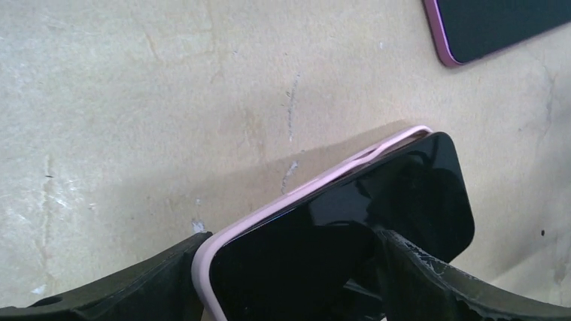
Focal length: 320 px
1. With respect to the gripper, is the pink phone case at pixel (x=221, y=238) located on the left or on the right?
Should be left.
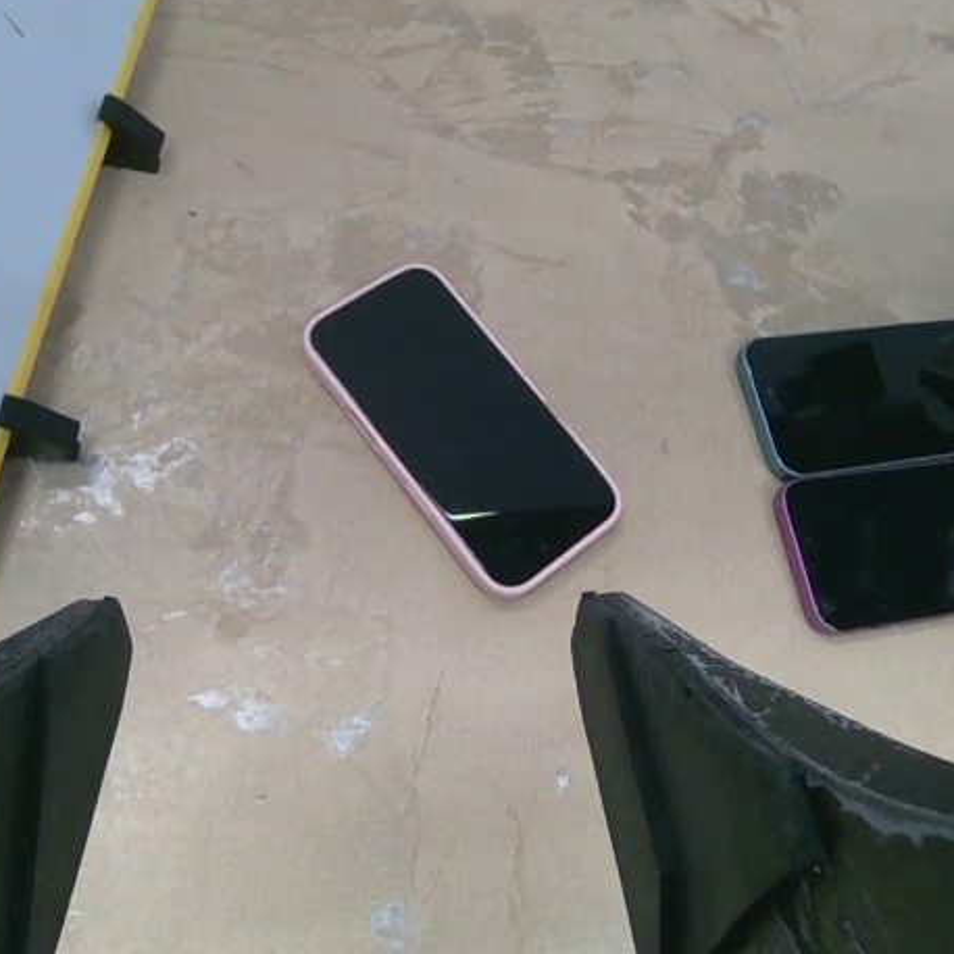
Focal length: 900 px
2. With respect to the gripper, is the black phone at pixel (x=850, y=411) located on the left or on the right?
Should be right.
